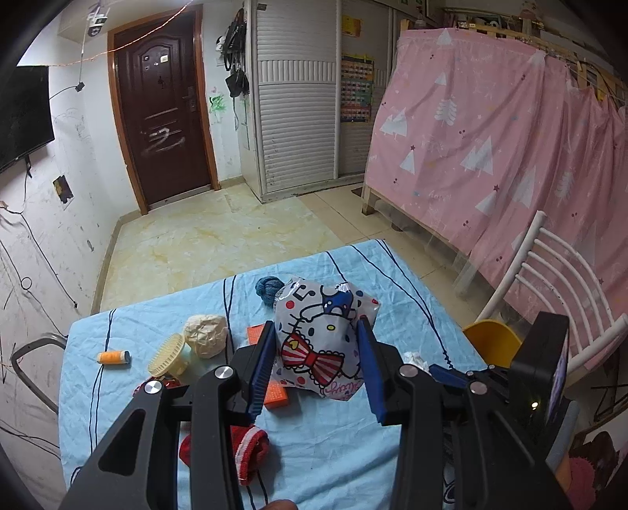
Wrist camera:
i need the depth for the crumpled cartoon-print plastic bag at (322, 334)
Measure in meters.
It's about 0.114 meters away.

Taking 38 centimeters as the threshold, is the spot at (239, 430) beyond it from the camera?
no

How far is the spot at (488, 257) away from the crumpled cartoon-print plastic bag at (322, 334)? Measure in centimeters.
Close to 127.9 centimeters.

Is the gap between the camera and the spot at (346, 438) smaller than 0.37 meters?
yes

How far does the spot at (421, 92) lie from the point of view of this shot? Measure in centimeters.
About 107.3 centimeters.

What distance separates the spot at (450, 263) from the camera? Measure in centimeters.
Estimated at 129.7 centimeters.

